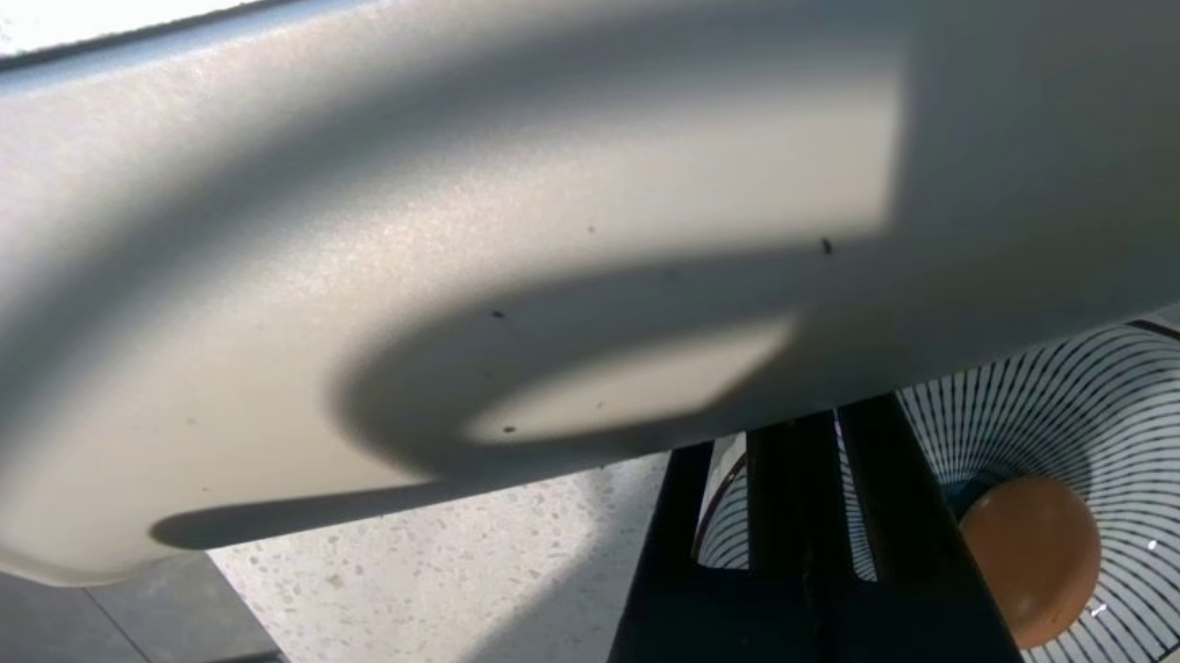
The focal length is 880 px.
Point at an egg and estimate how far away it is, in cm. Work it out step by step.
Pixel: (1028, 526)
Edges: (1004, 482), (1074, 620)
Size in the image = √((1074 − 1004)² + (620 − 482)²) = 155 px
True size ≈ 4.5 cm
Distance from the camera = focal length × true size ÷ size in the image = 880 × 4.5 ÷ 155 = 25.5 cm
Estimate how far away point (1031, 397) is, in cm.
24.7
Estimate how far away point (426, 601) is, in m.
0.297
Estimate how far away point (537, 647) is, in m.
0.312
